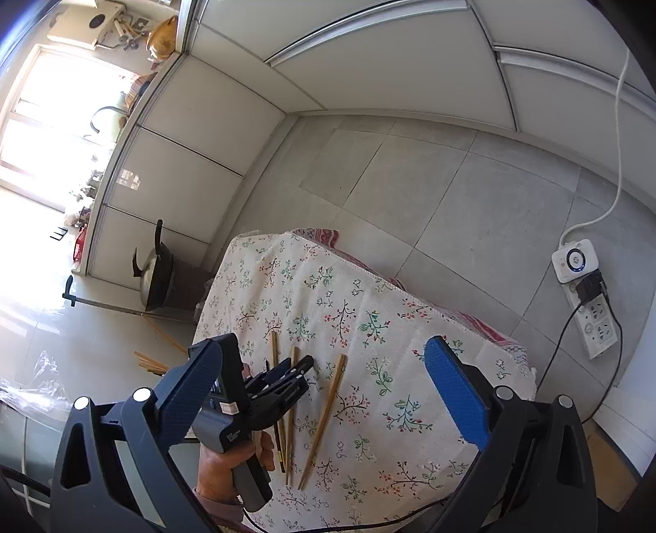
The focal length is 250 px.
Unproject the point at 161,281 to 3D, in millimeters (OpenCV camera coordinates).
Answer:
(-682, 42, 905)

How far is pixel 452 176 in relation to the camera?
1.735 ft

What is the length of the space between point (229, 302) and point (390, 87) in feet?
2.146

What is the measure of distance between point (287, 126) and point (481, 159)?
1023 millimetres

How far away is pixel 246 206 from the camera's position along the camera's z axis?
128.6 centimetres

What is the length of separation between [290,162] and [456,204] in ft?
2.690

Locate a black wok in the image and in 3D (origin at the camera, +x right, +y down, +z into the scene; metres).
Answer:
(154, 275), at (-0.695, 0.018, 0.868)

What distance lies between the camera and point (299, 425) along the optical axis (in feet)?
1.035

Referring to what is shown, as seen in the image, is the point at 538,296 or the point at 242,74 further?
the point at 242,74

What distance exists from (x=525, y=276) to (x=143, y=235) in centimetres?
144.2

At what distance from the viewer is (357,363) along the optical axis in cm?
28.4

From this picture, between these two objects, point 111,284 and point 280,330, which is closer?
point 280,330

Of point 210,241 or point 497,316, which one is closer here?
point 497,316

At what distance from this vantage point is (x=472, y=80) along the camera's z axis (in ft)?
0.998

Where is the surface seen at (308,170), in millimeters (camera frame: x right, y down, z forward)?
(-64, -404, 964)

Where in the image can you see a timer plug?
[582,283]

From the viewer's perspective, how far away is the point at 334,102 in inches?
29.70

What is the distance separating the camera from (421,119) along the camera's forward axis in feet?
2.023

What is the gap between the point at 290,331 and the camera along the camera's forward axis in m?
0.377
